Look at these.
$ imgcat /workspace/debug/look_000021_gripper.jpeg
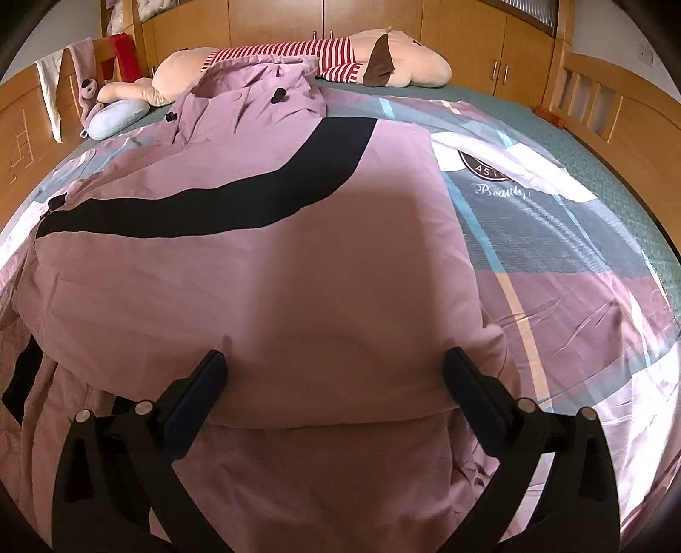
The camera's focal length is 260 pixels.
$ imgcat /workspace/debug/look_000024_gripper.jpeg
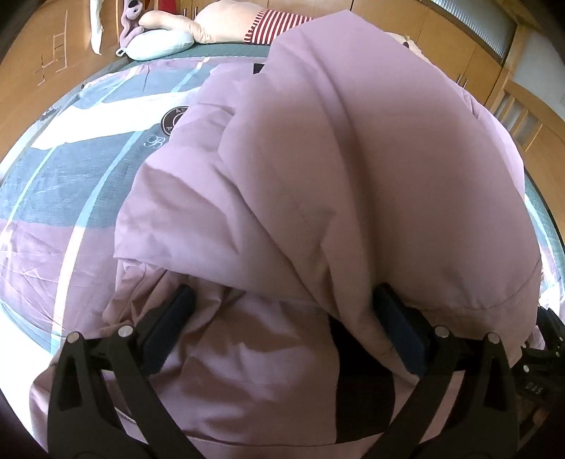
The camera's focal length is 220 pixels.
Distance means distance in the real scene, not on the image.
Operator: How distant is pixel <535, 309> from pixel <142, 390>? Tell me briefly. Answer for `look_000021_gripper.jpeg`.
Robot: About 237 mm, straight-line.
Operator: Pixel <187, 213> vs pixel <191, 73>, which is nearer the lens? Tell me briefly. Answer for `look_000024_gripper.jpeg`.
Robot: Pixel <187, 213> is nearer the lens.
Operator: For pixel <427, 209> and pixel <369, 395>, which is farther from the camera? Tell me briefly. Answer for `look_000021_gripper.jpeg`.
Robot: My answer is pixel <427, 209>.
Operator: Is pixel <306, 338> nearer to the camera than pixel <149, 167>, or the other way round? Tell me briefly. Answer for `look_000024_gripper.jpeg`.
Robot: Pixel <306, 338> is nearer.
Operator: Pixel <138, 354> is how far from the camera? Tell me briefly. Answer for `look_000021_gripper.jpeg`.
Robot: Depth: 98 mm.
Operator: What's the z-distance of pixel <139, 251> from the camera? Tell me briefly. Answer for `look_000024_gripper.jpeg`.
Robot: 94 mm.
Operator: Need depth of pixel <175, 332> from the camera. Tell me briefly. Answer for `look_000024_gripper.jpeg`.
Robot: About 76 mm.
